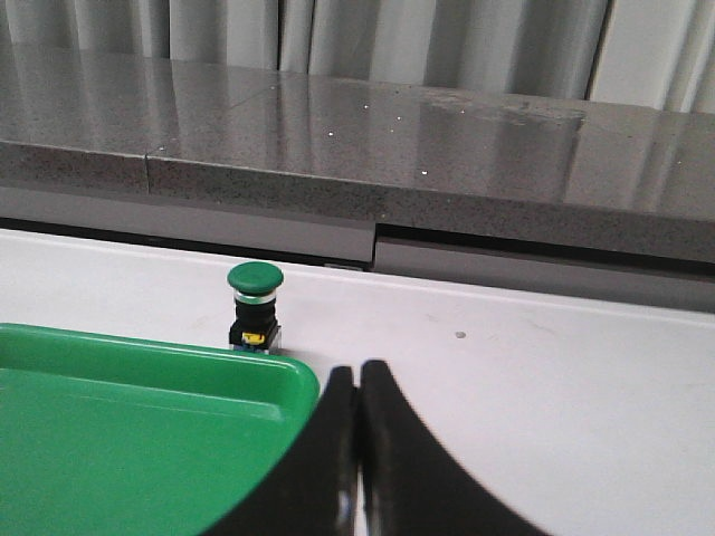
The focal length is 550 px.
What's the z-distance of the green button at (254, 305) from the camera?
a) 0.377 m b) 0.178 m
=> a
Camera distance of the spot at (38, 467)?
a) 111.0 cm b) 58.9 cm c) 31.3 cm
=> c
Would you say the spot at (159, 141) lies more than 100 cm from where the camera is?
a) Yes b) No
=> b
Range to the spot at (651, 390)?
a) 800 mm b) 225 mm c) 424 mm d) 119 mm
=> c
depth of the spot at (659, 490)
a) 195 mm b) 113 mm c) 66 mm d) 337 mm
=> d
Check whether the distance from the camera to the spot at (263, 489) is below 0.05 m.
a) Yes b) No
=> b
